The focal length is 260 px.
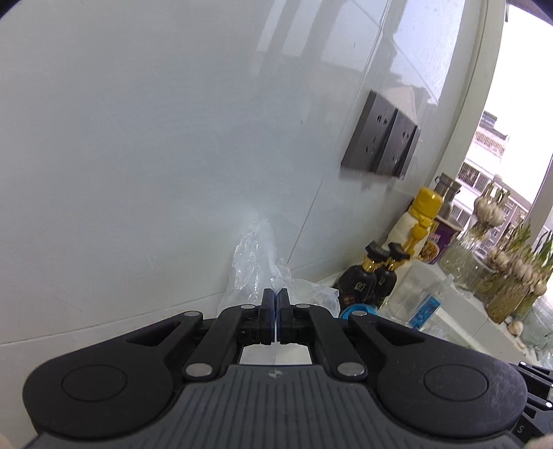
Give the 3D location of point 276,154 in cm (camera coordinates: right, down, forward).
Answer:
(0.2, -6.1, 18.7)

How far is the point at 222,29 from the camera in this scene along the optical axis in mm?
104

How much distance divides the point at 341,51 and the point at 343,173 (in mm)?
132

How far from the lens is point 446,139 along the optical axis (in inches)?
18.24

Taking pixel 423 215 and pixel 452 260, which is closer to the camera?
pixel 423 215

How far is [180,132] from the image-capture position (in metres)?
0.129

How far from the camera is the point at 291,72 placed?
15.0cm

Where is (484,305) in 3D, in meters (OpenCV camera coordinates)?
(0.451, 0.151, 0.395)

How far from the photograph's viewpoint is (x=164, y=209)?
15.1 centimetres

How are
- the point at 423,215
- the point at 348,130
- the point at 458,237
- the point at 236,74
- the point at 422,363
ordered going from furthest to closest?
the point at 458,237 > the point at 423,215 > the point at 348,130 > the point at 236,74 > the point at 422,363

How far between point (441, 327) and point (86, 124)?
0.607 m

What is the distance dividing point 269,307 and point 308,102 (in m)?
0.150

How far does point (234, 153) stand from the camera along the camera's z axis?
0.163 m

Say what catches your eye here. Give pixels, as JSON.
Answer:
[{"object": "crumpled clear plastic bag", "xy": [253, 262]}]

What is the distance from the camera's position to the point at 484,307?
1.284 feet

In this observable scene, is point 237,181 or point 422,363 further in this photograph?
point 237,181

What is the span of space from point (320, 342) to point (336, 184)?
0.219m

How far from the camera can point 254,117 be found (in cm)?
15.5
